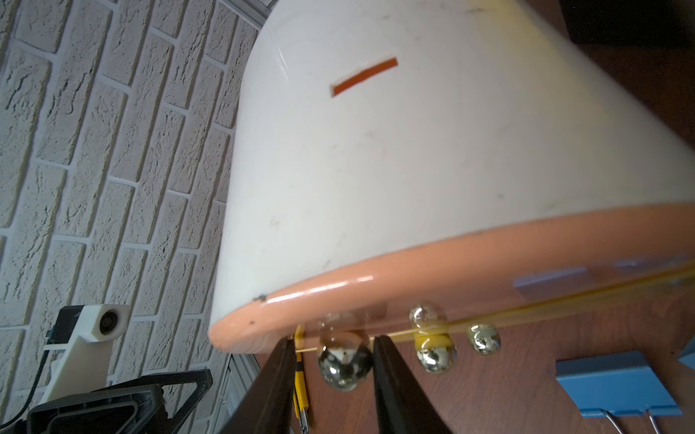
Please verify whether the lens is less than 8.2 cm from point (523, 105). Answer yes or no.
Yes
